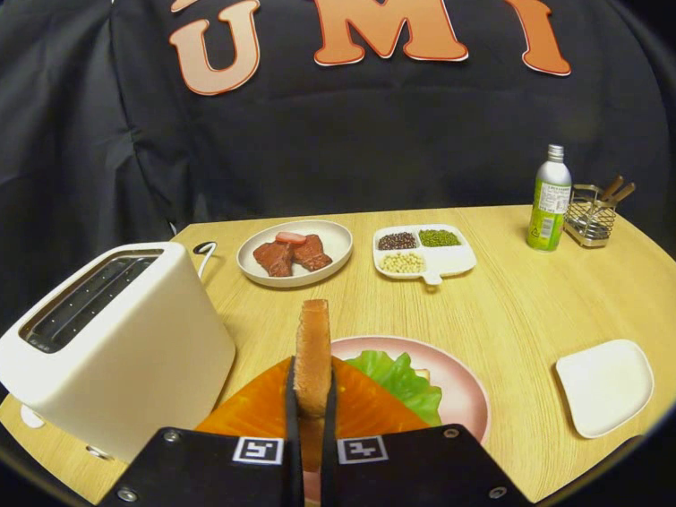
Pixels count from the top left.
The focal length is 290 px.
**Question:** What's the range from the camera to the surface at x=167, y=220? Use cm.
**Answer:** 90 cm

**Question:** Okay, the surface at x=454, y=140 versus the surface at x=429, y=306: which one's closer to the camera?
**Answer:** the surface at x=429, y=306

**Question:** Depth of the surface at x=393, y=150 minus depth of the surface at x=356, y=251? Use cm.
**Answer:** 15 cm

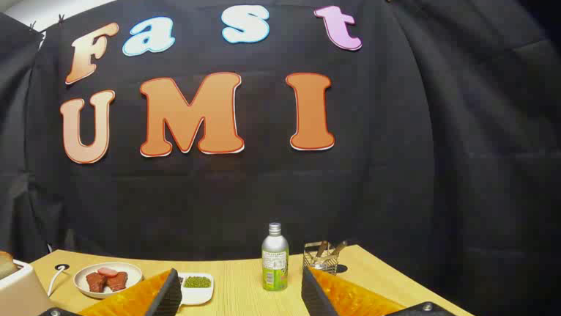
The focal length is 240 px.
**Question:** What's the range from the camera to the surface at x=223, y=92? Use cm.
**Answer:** 78 cm

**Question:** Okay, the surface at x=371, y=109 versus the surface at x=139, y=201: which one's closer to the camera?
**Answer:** the surface at x=139, y=201

